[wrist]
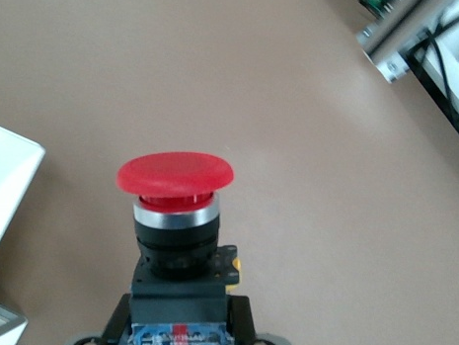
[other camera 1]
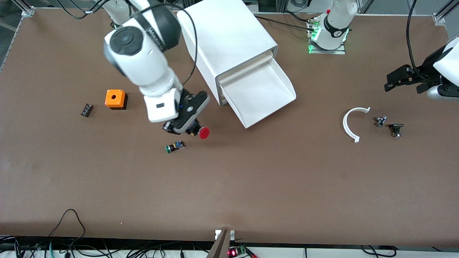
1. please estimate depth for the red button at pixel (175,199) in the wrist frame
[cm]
Maybe 12.7cm.
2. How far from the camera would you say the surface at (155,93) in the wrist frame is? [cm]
Estimated at 50.6cm.
